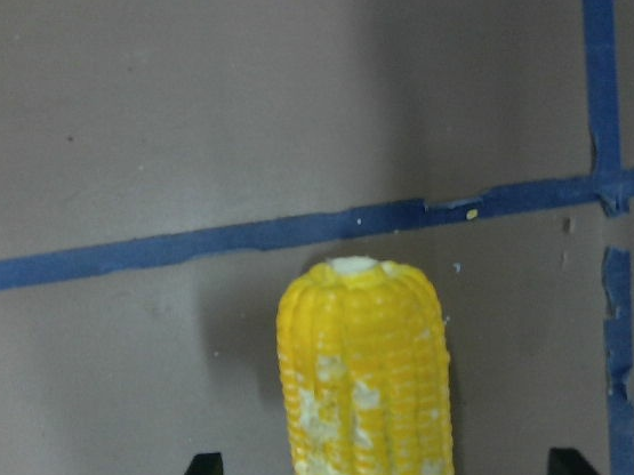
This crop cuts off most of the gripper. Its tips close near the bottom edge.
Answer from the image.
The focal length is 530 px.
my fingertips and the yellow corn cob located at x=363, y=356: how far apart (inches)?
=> 1.8 in.
